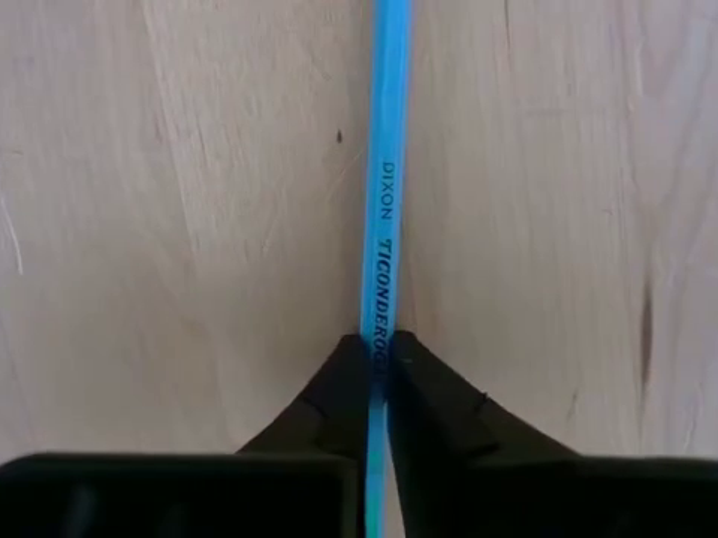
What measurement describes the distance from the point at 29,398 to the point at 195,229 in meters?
0.052

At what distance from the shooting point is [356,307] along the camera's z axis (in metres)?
0.098

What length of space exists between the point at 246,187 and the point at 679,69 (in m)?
0.084

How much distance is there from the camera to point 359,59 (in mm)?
90

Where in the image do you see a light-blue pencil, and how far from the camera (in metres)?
[380,224], 0.092 metres

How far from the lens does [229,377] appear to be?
9.9 cm

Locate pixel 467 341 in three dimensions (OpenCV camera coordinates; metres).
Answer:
(0.022, 0.015, 0.101)

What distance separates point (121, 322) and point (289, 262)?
37mm

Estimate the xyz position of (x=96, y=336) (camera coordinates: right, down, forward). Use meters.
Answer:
(-0.054, 0.014, 0.096)

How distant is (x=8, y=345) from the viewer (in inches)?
3.74

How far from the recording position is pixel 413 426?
72 millimetres

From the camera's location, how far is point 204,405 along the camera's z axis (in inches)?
3.94

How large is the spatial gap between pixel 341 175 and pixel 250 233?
0.069ft

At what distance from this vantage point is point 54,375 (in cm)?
9.7

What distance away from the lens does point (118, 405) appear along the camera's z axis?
0.099m

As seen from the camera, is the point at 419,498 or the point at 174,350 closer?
the point at 419,498

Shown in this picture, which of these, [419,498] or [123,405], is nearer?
[419,498]
